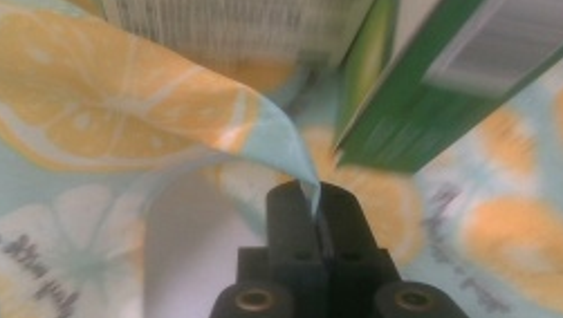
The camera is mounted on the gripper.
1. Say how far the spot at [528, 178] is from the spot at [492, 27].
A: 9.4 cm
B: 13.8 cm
A
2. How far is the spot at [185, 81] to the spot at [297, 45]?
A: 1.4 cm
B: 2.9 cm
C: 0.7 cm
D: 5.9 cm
D
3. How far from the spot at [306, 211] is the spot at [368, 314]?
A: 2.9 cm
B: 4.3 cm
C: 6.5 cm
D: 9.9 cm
A
